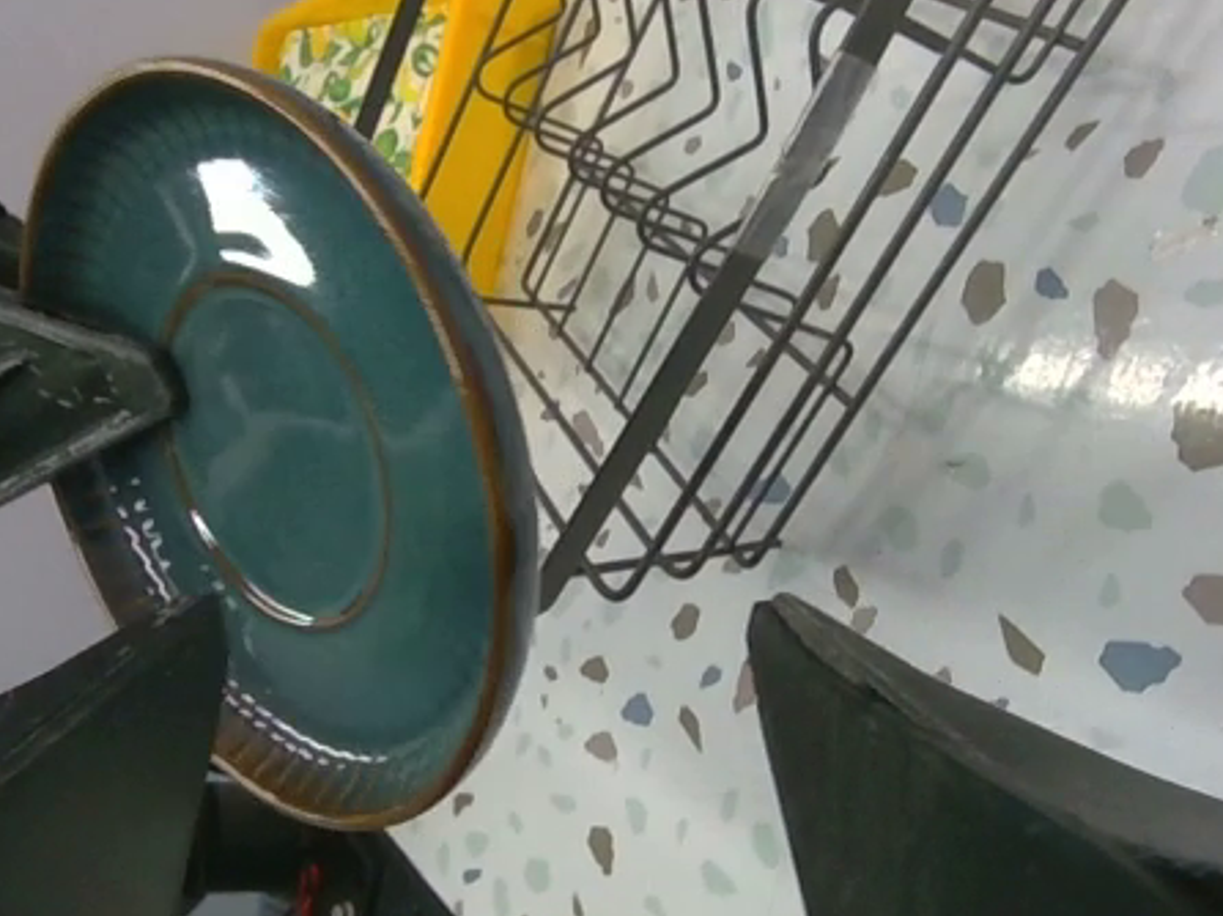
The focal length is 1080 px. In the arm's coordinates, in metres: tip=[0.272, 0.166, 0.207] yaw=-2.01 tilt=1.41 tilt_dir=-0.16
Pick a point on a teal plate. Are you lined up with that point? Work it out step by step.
Teal plate: at (335, 489)
Where the gripper would land if lowered vertically: (519, 615)
Offset right in the image ≈ -0.045 m
Offset up in the image ≈ 0.032 m
Image right, in the arm's axes = (cos(yaw), sin(yaw)) = (cos(-2.01), sin(-2.01)) = (-0.425, -0.905)
Image up, in the arm's axes = (-sin(yaw), cos(yaw)) = (0.905, -0.425)
Move = offset right · image right + offset up · image up = -0.045 · (-0.425, -0.905) + 0.032 · (0.905, -0.425) = (0.048, 0.027) m
New position = tip + move = (0.272, 0.166) + (0.048, 0.027) = (0.320, 0.193) m
Distance to move = √(0.048² + 0.027²) = 0.055 m
Lined up (within 0.02 m)? 0.055 ≥ 0.02, so no
